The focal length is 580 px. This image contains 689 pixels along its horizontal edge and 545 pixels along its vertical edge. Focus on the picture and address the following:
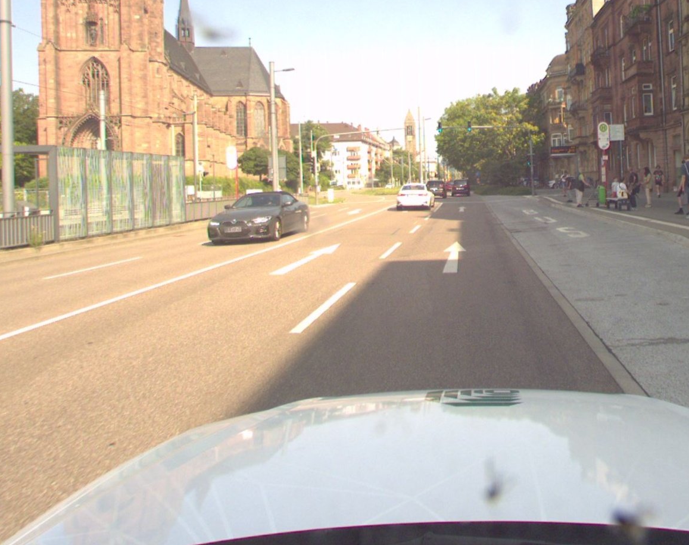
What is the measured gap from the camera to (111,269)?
13.2 meters

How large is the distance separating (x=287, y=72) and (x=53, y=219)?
2028 cm

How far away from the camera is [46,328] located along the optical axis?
7284 mm

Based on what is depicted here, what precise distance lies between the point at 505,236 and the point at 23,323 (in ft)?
36.2

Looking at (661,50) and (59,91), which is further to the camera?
(59,91)

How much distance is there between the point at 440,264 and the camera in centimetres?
1068

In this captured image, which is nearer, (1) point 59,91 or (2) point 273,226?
(2) point 273,226

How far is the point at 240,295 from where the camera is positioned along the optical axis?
28.1 feet

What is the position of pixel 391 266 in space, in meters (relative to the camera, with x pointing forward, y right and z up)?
(10.76, 0.94, 0.12)

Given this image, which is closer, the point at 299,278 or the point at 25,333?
the point at 25,333

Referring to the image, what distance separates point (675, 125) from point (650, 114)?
3.45 m

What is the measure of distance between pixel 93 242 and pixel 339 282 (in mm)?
12474

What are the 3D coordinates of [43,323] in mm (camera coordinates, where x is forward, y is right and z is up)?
(7522, -3236, -473)

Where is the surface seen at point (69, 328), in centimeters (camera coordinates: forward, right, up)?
(729, -288, -52)

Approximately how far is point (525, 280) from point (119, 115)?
82274 mm

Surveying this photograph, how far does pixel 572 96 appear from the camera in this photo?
200ft

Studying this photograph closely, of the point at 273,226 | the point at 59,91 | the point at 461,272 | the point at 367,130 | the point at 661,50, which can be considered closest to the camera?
the point at 461,272

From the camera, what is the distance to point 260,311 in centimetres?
751

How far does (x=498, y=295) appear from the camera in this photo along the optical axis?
24.5 ft

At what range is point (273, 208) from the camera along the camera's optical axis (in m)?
17.5

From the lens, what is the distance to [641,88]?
3342 cm

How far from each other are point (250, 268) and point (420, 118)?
56.1m

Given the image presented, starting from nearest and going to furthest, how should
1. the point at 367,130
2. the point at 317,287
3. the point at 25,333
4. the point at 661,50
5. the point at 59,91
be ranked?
1. the point at 25,333
2. the point at 317,287
3. the point at 661,50
4. the point at 367,130
5. the point at 59,91
